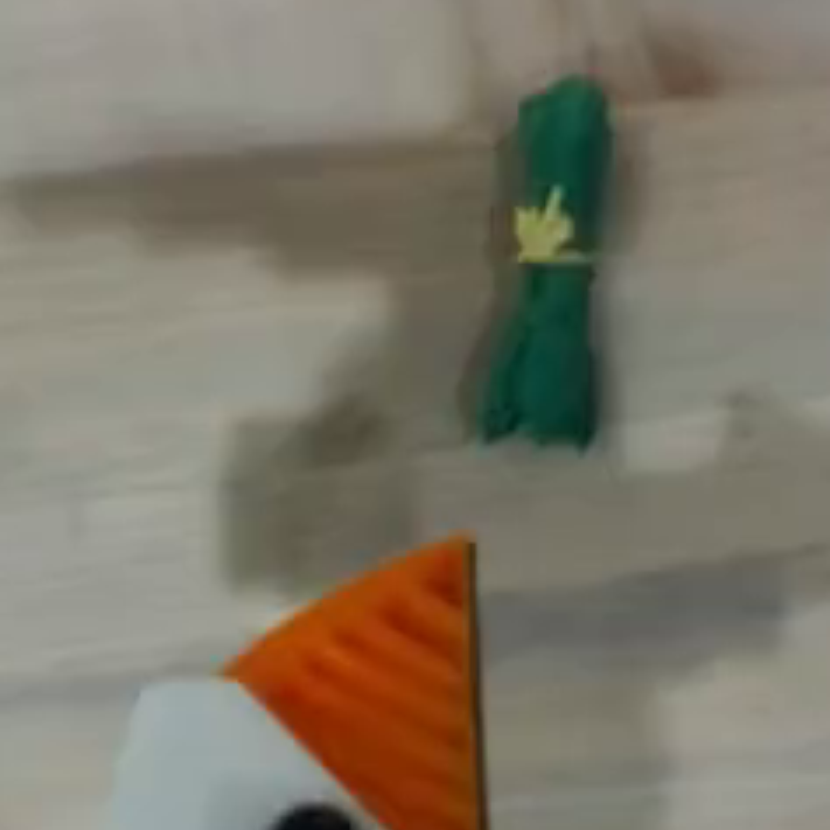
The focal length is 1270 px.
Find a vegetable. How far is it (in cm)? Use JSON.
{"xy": [548, 267], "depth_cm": 35.2}
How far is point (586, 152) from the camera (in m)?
0.346
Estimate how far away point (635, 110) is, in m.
0.367
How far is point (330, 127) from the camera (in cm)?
35.8
